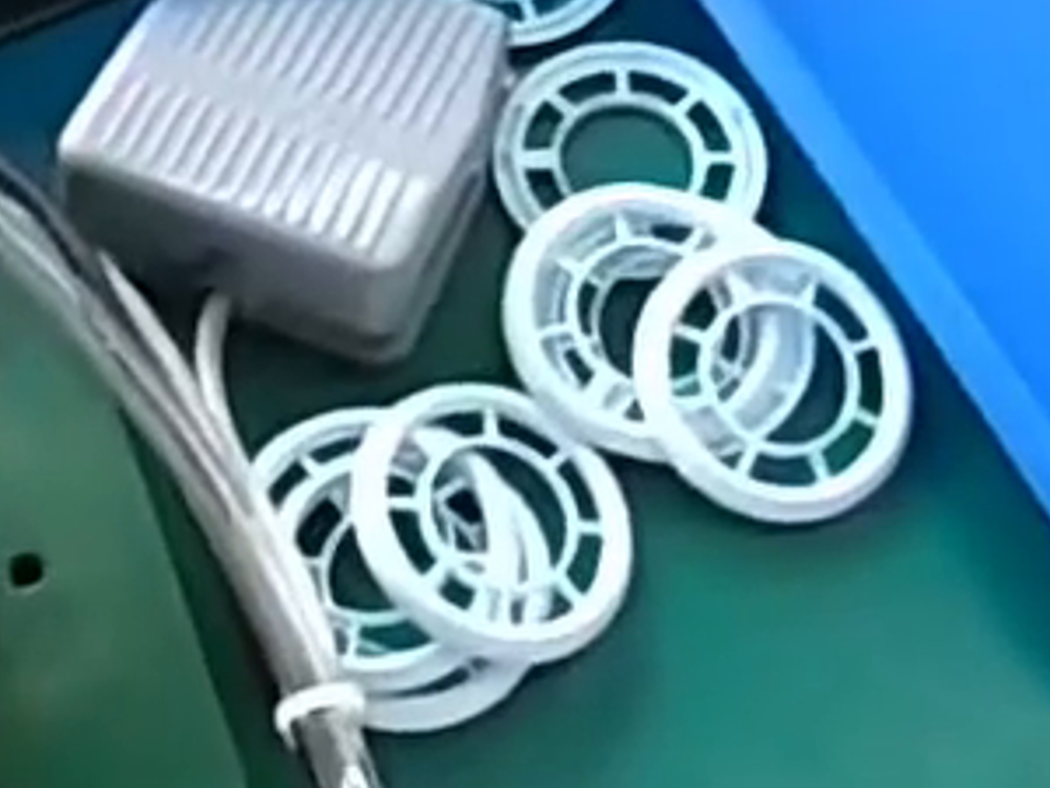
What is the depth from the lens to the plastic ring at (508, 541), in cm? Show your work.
Edge pixels: (349, 520), (631, 520)
Actual size across the line of sight ≈ 5.4 cm
Size in pixels = 631 − 349 = 282 px
Focal length ≈ 2140 px
Depth = focal length × actual size ÷ size in pixels = 2140 × 5.4 ÷ 282 = 41.0 cm
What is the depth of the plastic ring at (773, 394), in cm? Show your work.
Edge pixels: (772, 234), (772, 524)
Actual size across the line of sight ≈ 5.8 cm
Size in pixels = 524 − 234 = 290 px
Depth = focal length × actual size ÷ size in pixels = 2140 × 5.8 ÷ 290 = 42.8 cm
